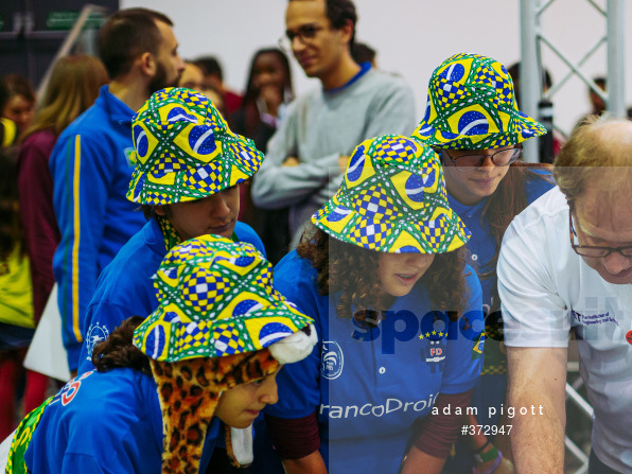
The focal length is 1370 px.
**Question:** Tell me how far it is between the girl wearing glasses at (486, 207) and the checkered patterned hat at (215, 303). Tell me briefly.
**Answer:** Best guess: 2.5 ft.

